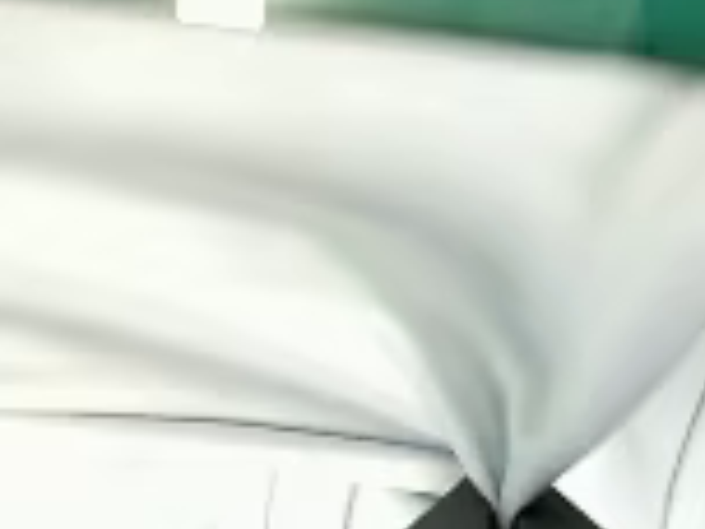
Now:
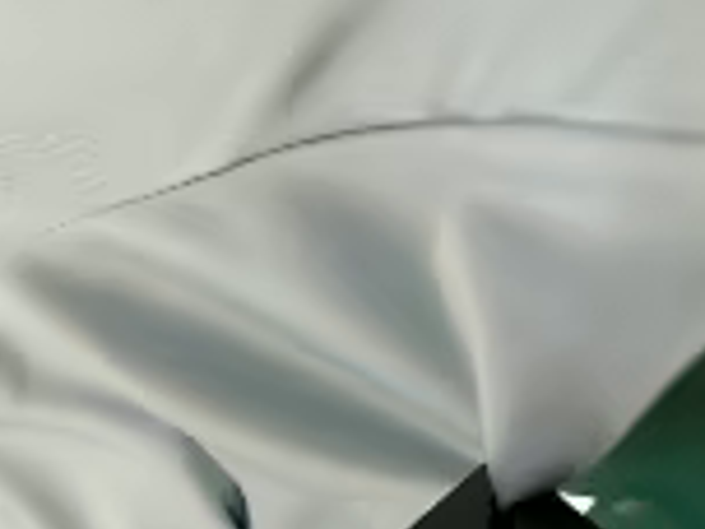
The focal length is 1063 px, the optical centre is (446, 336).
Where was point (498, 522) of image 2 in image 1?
on the gripper
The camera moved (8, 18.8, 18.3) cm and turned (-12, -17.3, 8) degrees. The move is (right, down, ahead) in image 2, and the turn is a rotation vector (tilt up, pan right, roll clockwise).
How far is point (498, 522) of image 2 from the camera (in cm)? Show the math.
Same point in image 1: it moves with the camera, so can't triangulate
Depth ≈ 14.5 cm
